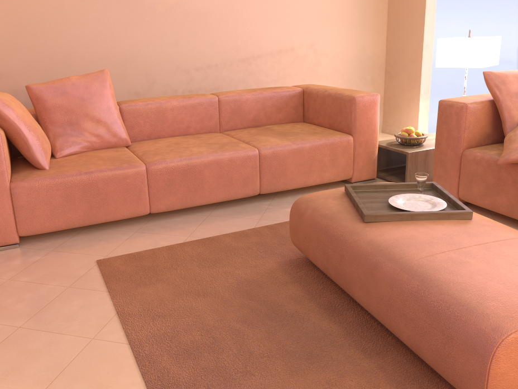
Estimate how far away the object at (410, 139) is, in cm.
368.5
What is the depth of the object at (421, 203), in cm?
216.5
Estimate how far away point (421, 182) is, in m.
2.295
